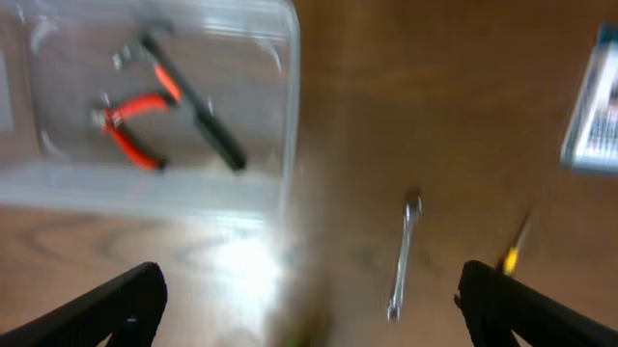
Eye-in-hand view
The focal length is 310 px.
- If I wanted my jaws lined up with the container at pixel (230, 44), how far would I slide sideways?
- Close to 8.4 centimeters to the left.
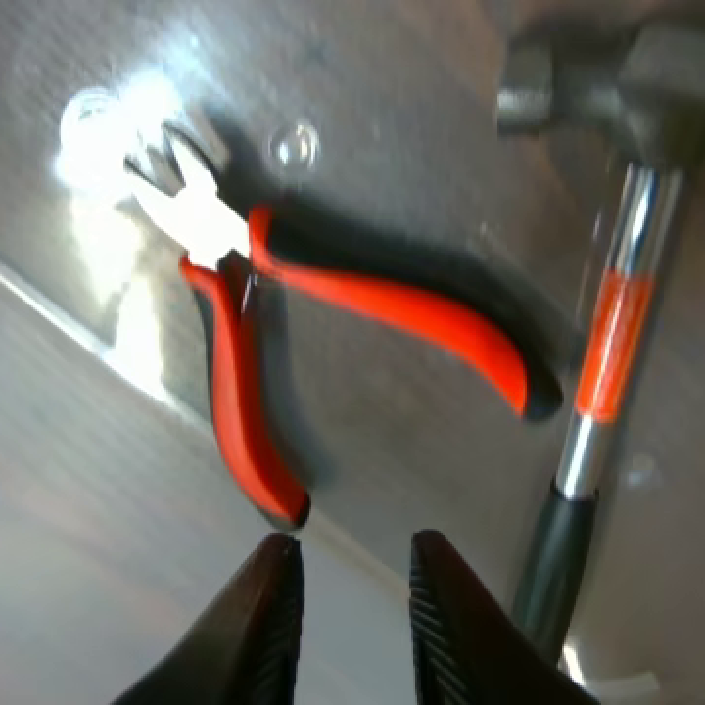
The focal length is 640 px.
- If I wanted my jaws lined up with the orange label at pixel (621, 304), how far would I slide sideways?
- Close to 6.0 centimeters to the right.
